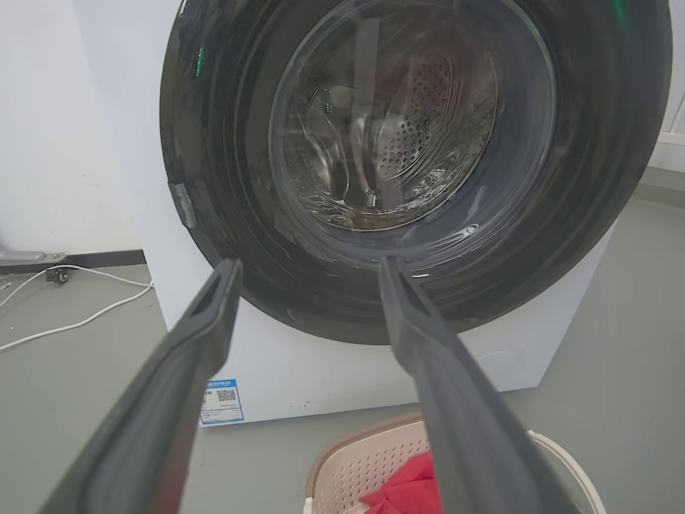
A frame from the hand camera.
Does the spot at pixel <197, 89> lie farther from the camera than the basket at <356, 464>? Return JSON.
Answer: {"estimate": false}
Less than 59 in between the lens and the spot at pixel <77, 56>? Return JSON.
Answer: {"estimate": true}
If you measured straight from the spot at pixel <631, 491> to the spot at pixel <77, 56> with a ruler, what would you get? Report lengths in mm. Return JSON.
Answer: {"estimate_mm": 1315}
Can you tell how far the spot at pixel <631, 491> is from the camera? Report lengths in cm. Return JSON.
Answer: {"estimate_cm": 53.7}
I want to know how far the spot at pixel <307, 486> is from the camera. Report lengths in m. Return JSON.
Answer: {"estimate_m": 0.401}
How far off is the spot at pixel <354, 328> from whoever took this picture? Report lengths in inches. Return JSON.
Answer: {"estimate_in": 18.1}
